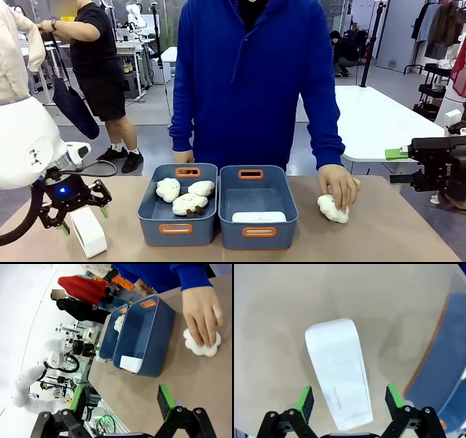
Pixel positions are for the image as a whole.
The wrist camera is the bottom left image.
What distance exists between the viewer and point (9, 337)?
3.52 metres

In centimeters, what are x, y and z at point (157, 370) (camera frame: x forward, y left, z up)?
(40.6, -13.3, -5.5)

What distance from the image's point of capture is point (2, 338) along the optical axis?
340.5 centimetres

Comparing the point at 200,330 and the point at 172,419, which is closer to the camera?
the point at 172,419

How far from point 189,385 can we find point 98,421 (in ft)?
2.88

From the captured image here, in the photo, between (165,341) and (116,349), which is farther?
(116,349)

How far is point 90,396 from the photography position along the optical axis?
2.64 metres

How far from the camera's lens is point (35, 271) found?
3616mm

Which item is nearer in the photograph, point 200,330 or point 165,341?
point 200,330

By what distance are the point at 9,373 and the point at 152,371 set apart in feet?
16.82

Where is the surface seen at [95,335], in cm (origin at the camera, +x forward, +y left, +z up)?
(206.0, 32.4, 27.9)

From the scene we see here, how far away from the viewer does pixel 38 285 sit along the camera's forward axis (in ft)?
12.47

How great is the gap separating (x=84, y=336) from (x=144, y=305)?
206.1cm

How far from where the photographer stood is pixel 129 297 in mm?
2839

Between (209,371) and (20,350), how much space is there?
501.0 cm

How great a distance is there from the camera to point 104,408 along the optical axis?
1.05 m

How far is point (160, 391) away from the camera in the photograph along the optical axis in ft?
0.41
